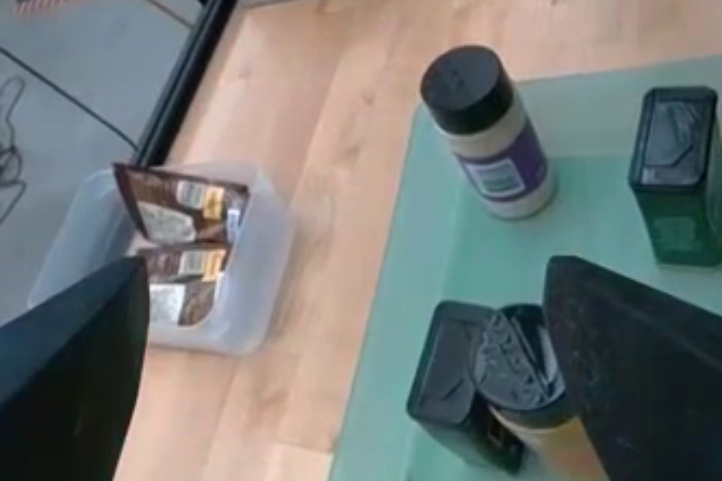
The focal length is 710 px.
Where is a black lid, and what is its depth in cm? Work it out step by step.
Position in the image: (467, 87)
Opposite edges: (447, 52), (485, 127)
Size in pixels = √((485 − 447)² + (127 − 52)²) = 84 px
Physical size ≈ 4.6 cm
Depth = focal length × physical size / size in pixels = 710 × 4.6 / 84 = 38.9 cm
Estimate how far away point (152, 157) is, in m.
0.645
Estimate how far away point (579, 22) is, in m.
0.490
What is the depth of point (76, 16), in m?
3.012
